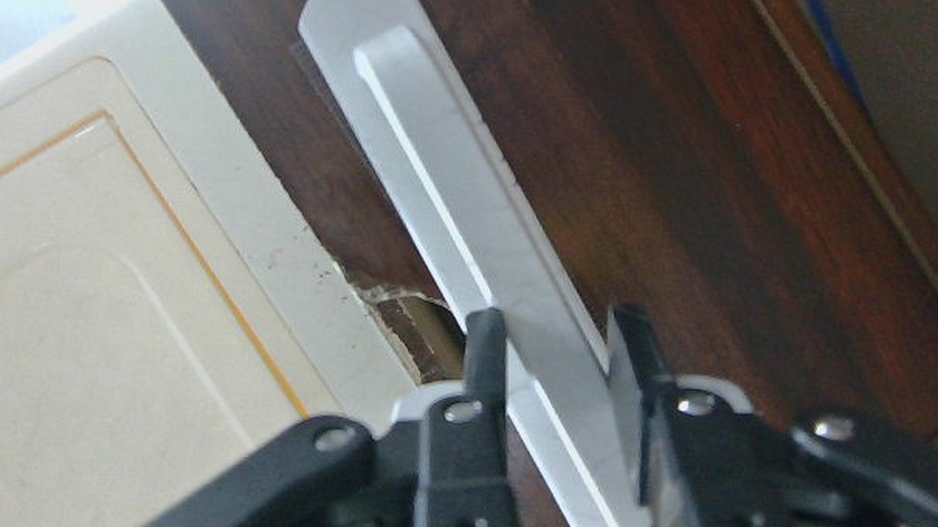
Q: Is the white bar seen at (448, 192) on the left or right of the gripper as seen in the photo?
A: left
